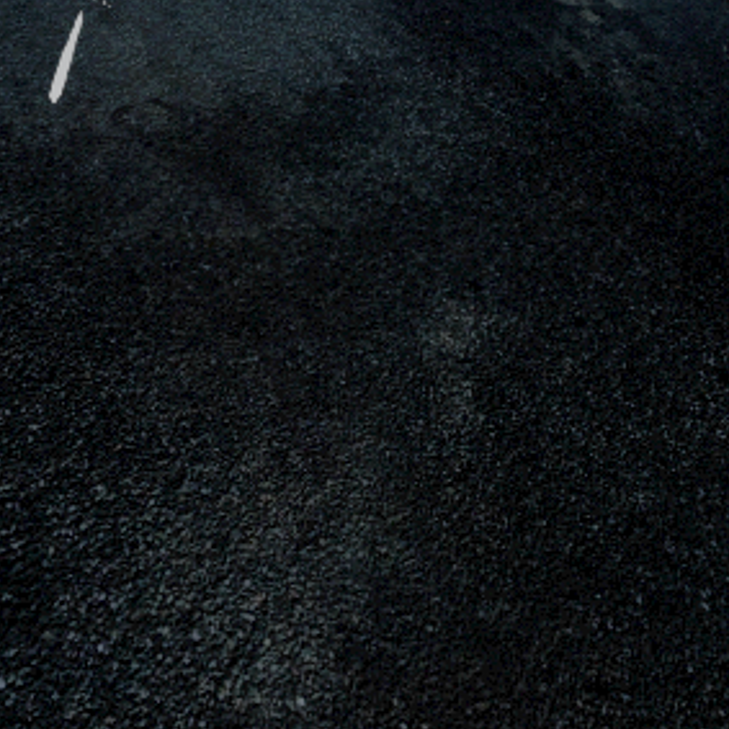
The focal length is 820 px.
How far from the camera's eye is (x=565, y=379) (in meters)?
1.93

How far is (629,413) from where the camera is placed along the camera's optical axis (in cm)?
188

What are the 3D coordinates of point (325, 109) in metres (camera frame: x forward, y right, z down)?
(2.61, -0.12, -0.83)

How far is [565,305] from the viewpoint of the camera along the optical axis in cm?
210

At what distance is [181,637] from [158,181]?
1.25m

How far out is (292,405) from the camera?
71.2 inches

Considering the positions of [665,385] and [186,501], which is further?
[665,385]

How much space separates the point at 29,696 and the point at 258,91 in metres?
1.85

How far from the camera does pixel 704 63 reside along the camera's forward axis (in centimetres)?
321

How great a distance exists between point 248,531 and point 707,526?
92 centimetres

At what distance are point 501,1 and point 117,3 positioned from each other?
1.57m

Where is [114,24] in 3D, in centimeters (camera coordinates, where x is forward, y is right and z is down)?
(282, -84, -118)

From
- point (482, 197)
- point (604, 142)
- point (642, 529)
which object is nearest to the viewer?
point (642, 529)

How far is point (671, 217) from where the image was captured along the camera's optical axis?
2417 mm

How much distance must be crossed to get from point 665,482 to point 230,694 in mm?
946

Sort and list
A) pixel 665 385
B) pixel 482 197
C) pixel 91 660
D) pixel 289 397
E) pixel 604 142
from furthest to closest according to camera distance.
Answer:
pixel 604 142 > pixel 482 197 > pixel 665 385 > pixel 289 397 > pixel 91 660

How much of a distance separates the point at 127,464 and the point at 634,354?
1179 millimetres

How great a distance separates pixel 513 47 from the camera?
3083 millimetres

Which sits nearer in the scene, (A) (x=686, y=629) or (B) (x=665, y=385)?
(A) (x=686, y=629)

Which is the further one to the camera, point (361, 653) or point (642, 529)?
point (642, 529)

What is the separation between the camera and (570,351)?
199 centimetres

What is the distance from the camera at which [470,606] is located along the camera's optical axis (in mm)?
1545

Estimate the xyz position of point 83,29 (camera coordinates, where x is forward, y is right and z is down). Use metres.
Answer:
(2.77, -0.93, -1.14)
